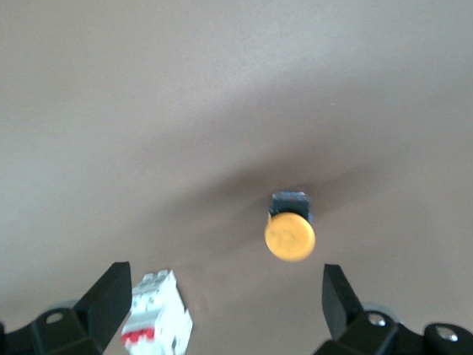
Give me the width of the yellow button, please. Give it in centimeters. Roughly is fine. 4 centimeters
